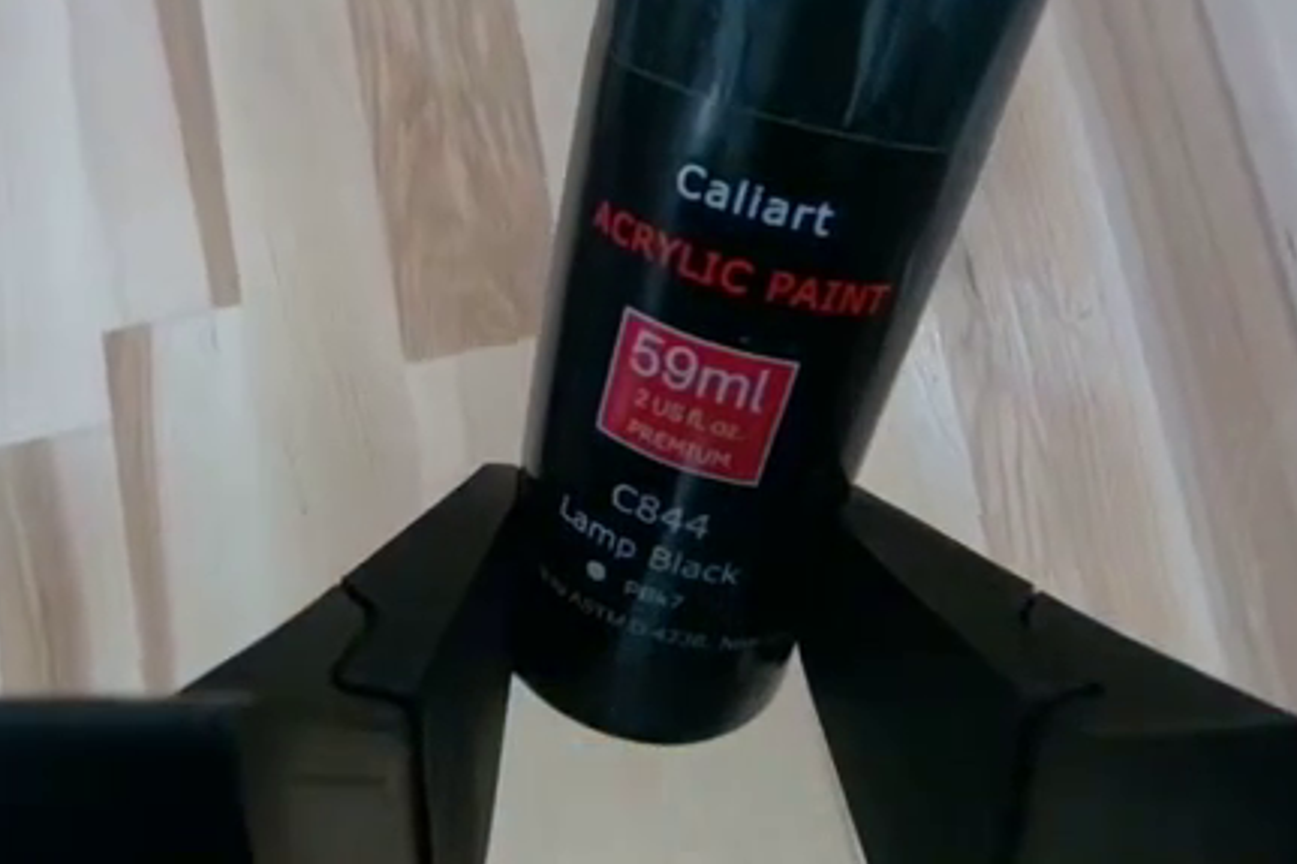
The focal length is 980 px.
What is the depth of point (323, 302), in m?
0.265
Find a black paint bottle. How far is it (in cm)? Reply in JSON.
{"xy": [792, 245], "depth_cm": 7.3}
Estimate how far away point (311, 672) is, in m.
0.061
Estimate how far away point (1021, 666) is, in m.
0.063
